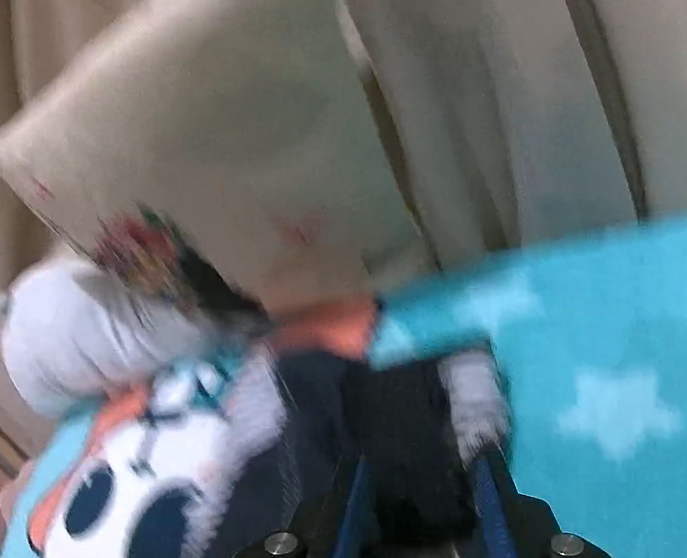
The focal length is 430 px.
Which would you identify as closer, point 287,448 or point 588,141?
point 287,448

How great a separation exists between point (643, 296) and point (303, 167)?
21.4 centimetres

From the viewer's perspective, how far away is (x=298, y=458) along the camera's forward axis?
0.173 meters

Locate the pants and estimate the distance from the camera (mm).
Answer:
[400, 470], 149 mm

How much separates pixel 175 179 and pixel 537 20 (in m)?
0.234

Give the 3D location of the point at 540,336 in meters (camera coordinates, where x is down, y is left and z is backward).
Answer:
(0.031, -0.109, -0.220)

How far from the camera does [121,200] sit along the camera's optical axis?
0.269 metres

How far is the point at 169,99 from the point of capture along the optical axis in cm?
21.6

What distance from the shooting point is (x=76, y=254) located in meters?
0.467

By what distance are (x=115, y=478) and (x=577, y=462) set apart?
38.8 centimetres

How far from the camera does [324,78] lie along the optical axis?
0.222 meters

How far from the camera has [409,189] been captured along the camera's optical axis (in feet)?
0.979

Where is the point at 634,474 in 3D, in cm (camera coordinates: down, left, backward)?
(7.7, -11.6, -13.2)

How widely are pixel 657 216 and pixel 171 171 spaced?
1.112 ft

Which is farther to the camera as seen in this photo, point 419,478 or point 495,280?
point 495,280

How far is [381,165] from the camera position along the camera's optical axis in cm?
27.5

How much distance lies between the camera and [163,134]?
0.232m
